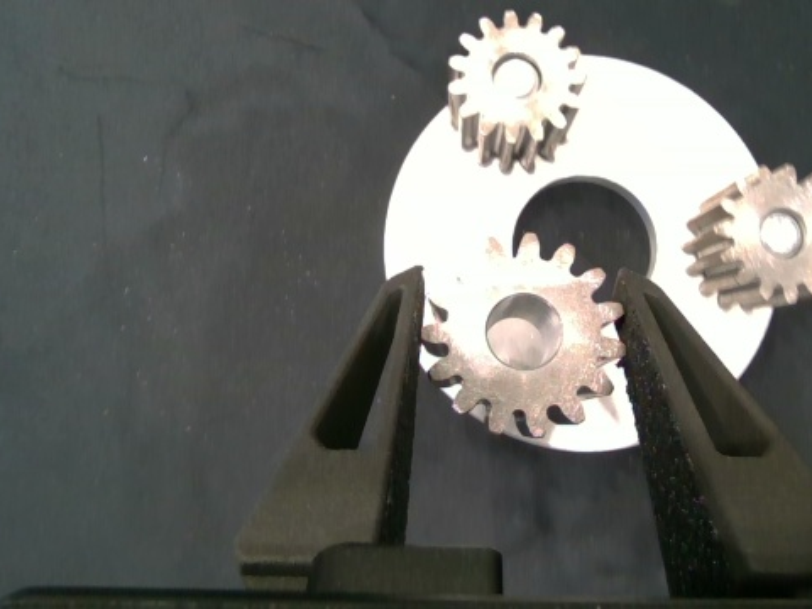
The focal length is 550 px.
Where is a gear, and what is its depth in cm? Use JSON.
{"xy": [515, 78], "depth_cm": 17.3}
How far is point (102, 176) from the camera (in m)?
0.195
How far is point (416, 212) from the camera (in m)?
0.193
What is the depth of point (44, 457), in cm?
18.6
